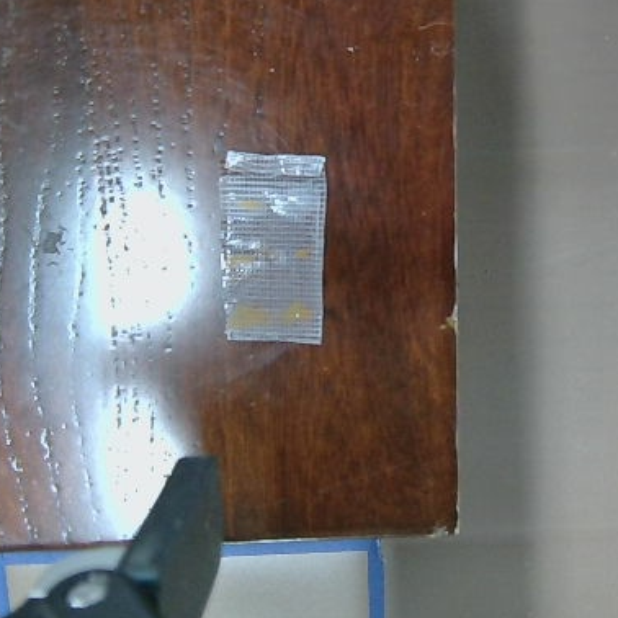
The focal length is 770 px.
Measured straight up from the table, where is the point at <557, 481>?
0.0cm
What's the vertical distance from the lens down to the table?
41.5cm
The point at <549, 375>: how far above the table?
0.0cm
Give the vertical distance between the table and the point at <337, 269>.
18.3cm
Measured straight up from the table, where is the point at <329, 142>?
18.1cm
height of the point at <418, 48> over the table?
18.1cm
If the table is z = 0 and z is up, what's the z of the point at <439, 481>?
18.7cm
